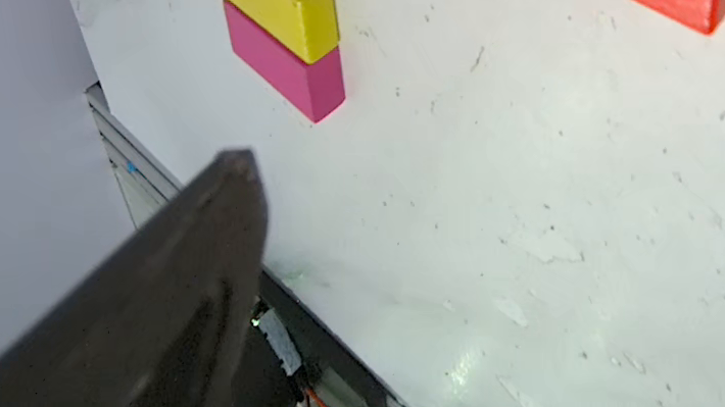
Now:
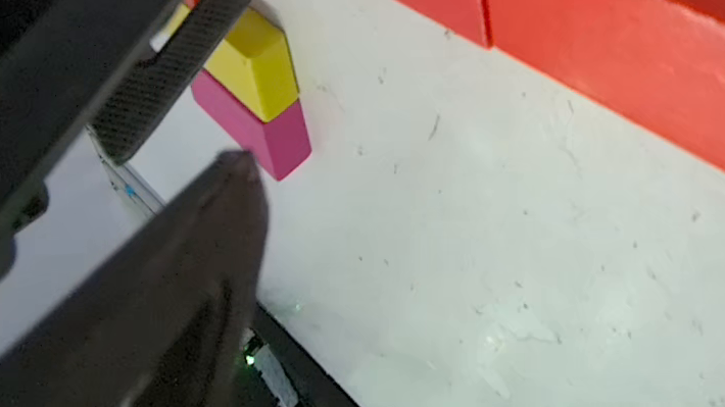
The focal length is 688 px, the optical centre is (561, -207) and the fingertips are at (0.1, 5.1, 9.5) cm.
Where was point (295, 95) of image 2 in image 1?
[336, 41]
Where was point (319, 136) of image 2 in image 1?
[356, 82]
